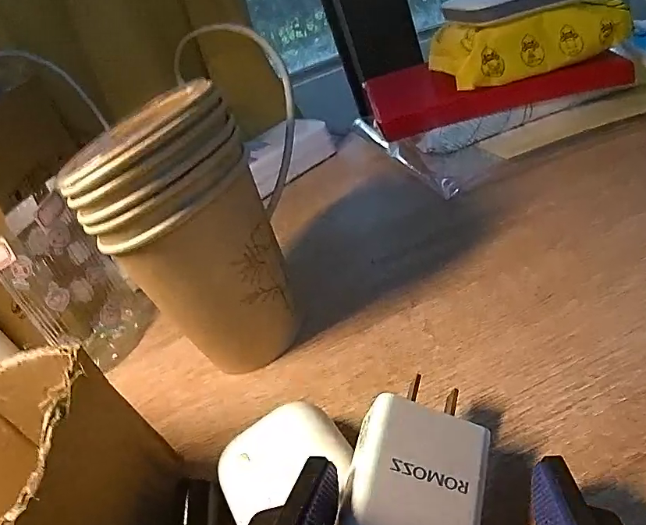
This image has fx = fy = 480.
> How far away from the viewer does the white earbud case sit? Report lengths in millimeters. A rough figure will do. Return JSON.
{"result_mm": 140}
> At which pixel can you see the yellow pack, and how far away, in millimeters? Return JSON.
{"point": [502, 74], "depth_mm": 269}
